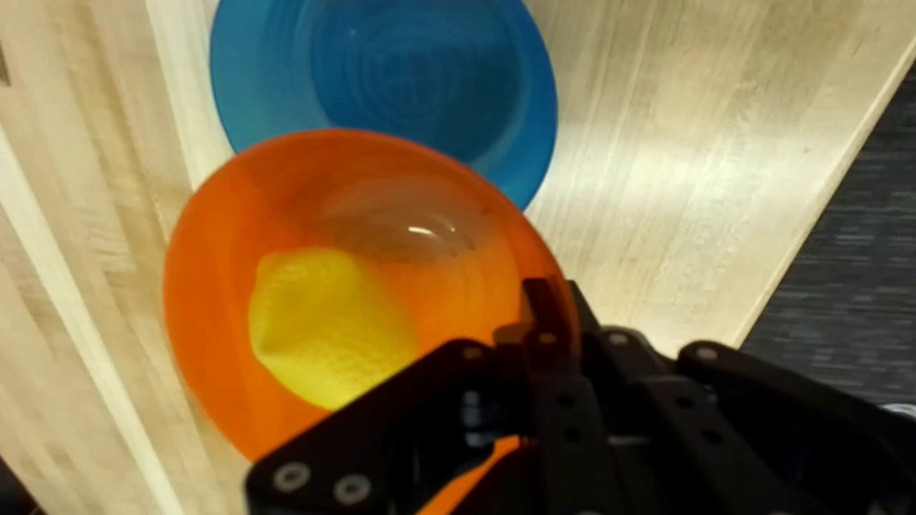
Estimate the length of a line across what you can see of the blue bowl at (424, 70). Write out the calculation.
True size ~ 15.0 cm
Edge pixels: (217, 104), (557, 104)
Size in the image = 557 - 217 = 340 px
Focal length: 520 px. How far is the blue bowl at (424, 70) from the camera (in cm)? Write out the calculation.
Depth = focal length * true size / size in the image = 520 * 15.0 / 340 = 22.9 cm
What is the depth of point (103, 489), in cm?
54.4
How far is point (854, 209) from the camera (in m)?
1.235
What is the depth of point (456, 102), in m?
0.216
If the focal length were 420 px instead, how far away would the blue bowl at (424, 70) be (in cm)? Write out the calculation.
Depth = focal length * true size / size in the image = 420 * 15.0 / 340 = 18.5 cm
